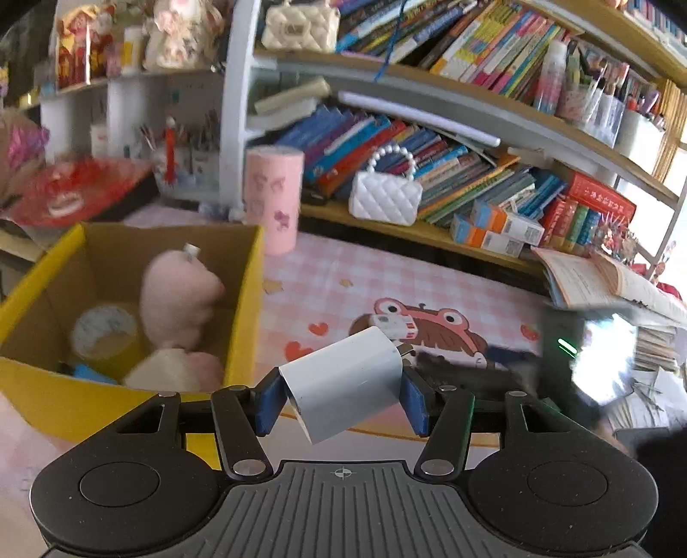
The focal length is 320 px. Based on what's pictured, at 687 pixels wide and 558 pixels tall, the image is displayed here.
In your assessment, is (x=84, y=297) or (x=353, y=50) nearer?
(x=84, y=297)

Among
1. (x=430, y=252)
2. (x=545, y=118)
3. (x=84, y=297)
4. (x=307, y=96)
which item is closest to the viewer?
(x=84, y=297)

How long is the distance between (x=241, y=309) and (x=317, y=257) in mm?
315

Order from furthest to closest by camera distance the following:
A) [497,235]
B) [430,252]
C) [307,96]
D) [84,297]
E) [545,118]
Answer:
[430,252] → [497,235] → [307,96] → [545,118] → [84,297]

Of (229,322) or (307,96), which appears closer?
(229,322)

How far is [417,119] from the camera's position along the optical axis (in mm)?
496

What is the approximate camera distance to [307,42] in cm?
39.5

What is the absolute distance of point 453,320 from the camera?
17.38 inches

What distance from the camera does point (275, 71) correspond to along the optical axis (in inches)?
23.15

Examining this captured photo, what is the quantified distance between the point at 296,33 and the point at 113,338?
516 mm

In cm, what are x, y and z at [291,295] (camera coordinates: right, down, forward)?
(-7.1, -0.1, 42.6)

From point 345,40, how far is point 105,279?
1.728 ft

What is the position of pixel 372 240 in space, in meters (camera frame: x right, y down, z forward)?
(0.054, -0.108, 0.609)

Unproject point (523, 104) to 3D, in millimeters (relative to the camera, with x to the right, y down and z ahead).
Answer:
(298, -321, 403)

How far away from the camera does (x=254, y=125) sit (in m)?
0.518

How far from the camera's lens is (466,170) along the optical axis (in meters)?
0.550

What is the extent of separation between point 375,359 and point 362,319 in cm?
28.4

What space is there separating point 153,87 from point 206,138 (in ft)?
0.915

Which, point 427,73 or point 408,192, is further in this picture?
point 408,192

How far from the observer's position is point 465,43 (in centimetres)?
40.9

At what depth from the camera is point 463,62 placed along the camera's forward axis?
430 mm

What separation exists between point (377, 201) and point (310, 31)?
0.326m

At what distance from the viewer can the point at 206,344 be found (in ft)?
1.049
